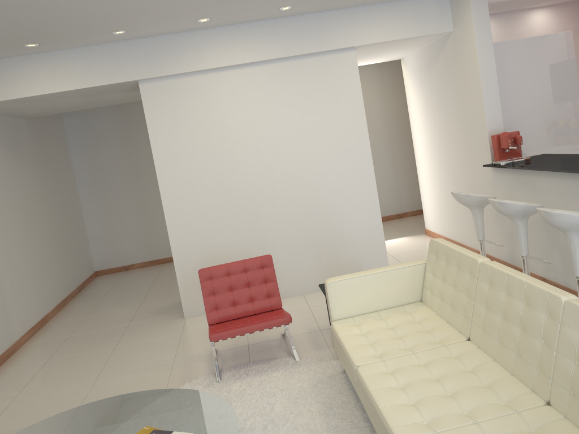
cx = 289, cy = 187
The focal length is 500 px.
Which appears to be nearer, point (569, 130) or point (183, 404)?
point (183, 404)

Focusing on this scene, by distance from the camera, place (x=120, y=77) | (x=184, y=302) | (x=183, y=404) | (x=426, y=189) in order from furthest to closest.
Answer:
(x=426, y=189)
(x=184, y=302)
(x=120, y=77)
(x=183, y=404)

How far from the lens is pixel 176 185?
569 centimetres

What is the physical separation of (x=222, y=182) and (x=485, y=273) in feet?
11.3

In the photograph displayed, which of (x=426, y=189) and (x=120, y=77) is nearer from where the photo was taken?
(x=120, y=77)

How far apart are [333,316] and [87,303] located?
4790mm

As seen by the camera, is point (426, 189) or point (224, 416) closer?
point (224, 416)

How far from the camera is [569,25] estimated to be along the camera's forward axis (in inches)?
305

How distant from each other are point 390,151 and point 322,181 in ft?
13.0

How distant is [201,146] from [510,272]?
12.5ft

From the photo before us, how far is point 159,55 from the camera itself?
5.47 metres

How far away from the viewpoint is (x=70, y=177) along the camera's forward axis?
28.2 ft

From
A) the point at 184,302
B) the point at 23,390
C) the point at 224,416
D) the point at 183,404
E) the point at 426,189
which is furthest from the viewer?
the point at 426,189

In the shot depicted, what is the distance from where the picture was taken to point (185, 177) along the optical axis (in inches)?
224

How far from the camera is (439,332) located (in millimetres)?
3254

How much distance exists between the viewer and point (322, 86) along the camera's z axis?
5789mm

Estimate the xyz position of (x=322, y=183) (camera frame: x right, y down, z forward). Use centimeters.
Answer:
(39, -5, 587)

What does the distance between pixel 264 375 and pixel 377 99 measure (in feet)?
21.2

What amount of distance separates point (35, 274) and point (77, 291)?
146 centimetres

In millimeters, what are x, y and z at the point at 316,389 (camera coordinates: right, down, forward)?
(197, 1483, 3680)

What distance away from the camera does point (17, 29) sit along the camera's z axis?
4.40m

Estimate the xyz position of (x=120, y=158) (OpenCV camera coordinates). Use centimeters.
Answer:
(-302, -52, 893)

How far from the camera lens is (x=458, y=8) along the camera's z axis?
18.5 ft
